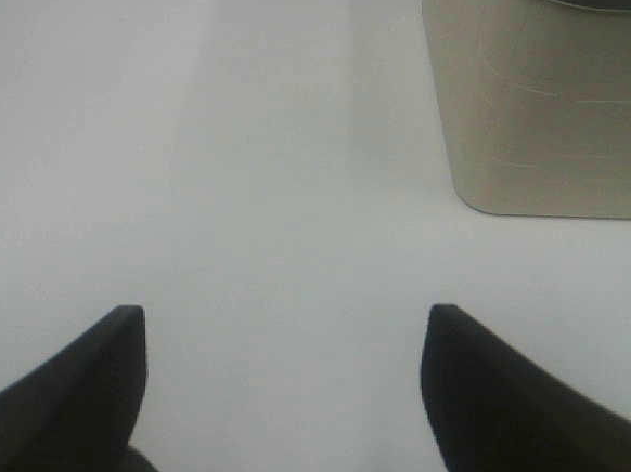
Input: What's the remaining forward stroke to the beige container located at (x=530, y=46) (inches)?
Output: About 8.4in.
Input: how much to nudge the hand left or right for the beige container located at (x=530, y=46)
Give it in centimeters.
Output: Right 14.3cm.
